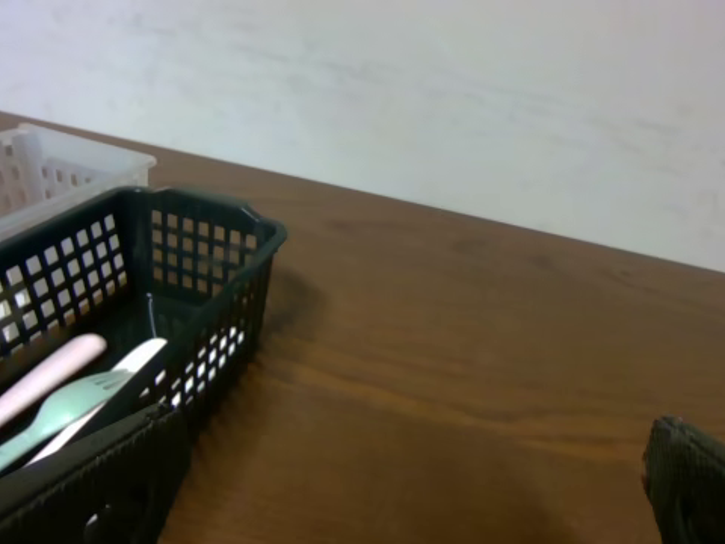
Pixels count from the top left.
The Euclidean distance from the gripper fingertips to the black basket seen at (142, 266) is 0.33 meters.
The forward offset of the white plastic utensil handle seen at (76, 354) from the gripper's fingertips along the tool axis is 0.18 meters.
In the left-right direction, the white plastic utensil handle seen at (76, 354) is displaced from the claw by 0.21 meters to the left.
